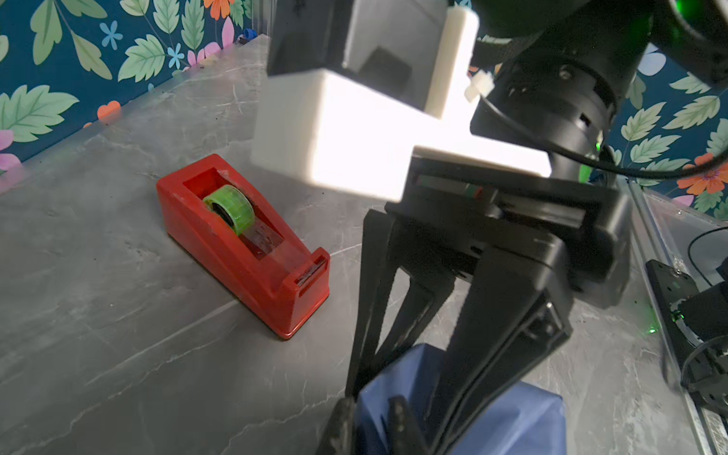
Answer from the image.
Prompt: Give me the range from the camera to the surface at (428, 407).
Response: 4.7 inches

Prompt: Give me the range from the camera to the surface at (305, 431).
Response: 9.5 inches

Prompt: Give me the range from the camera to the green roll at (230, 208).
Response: 10.0 inches

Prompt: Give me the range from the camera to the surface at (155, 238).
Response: 12.1 inches

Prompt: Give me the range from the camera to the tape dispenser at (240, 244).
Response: 10.1 inches

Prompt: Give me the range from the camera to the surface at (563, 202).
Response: 4.3 inches

